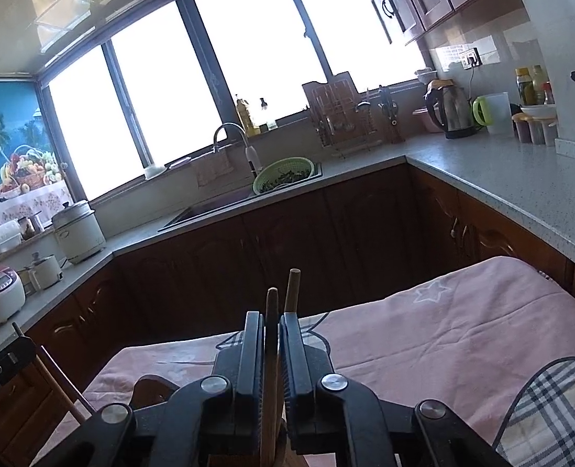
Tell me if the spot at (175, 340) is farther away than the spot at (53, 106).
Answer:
no
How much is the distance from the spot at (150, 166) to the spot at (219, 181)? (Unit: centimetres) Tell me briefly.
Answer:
I'd say 55 cm.
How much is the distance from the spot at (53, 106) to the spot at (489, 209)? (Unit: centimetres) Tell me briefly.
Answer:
It's about 281 cm.
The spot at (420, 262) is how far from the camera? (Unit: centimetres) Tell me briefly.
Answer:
Approximately 132 cm.
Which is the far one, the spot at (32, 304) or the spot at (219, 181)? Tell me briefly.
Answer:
The spot at (219, 181), by depth.
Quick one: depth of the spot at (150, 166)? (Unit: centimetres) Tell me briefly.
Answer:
199 cm from the camera.
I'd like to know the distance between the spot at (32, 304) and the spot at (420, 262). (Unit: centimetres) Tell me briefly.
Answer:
168 cm
